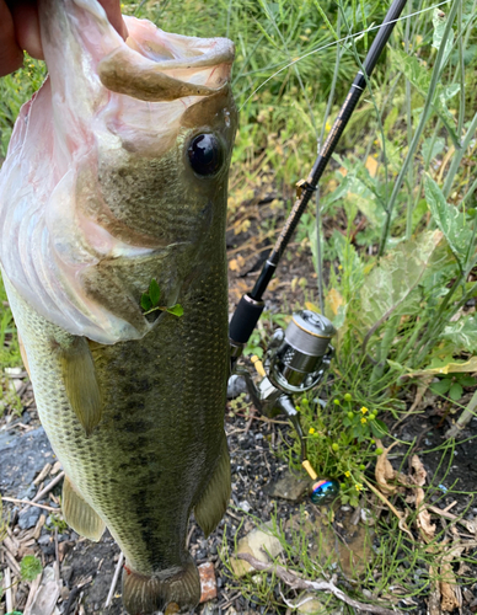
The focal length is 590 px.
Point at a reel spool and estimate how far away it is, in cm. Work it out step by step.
Position in the image: (301, 352)
Edges: (283, 390), (320, 314)
Size in the image = √((320 - 283)² + (390 - 314)²) = 85 px
Actual size ≈ 5.6 cm
Depth = focal length · actual size / size in the image = 590 · 5.6 / 85 = 38.9 cm
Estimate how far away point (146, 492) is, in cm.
31.4
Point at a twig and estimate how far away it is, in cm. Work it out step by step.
Position in the image: (390, 506)
Edges: (363, 476), (413, 539)
Size in the image = √((413 - 363)² + (539 - 476)²) = 80 px
Actual size ≈ 5.5 cm
Depth = focal length · actual size / size in the image = 590 · 5.5 / 80 = 40.6 cm
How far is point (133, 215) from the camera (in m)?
0.25
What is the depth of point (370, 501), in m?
0.42
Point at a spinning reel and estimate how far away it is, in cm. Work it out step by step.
Position in the image: (291, 379)
Edges: (291, 317), (316, 502)
Size in the image = √((316 - 291)² + (502 - 317)²) = 187 px
Actual size ≈ 12.4 cm
Depth = focal length · actual size / size in the image = 590 · 12.4 / 187 = 39.1 cm
